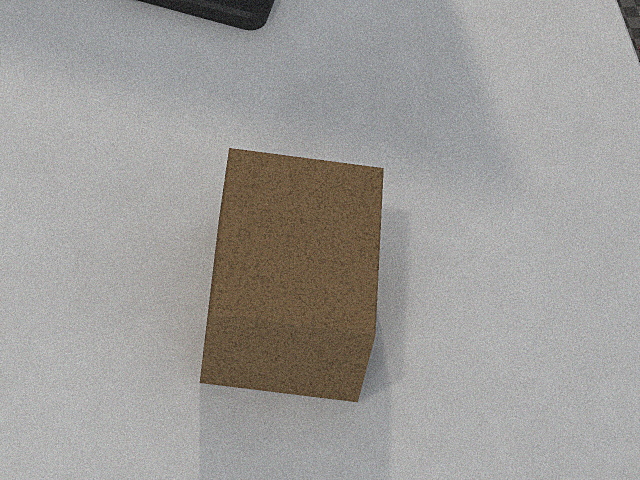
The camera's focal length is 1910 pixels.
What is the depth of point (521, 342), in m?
0.81
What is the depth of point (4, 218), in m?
0.81
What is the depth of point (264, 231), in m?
0.77
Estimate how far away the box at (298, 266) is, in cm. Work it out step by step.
Actual span: about 9.7 cm
Endpoints: (283, 392), (311, 159)
Span in pixels = sqrt((311 - 283)^2 + (392 - 159)^2) = 235 px
Distance = focal length * actual span / span in pixels = 1910 * 9.7 / 235 = 78.8 cm
